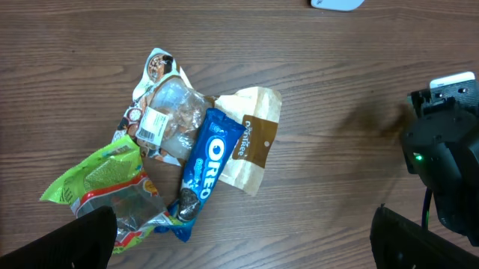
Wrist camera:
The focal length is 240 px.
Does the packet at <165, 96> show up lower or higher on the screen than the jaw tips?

higher

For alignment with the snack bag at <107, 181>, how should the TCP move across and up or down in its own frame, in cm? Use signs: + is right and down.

[-17.0, 11.7]

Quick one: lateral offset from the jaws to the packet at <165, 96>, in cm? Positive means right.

-10.1

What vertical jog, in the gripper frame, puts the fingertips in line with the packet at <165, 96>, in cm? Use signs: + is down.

2.5

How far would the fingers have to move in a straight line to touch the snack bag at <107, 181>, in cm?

27.4

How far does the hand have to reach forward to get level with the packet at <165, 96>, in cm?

24.7

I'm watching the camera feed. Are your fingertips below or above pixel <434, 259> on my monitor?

above

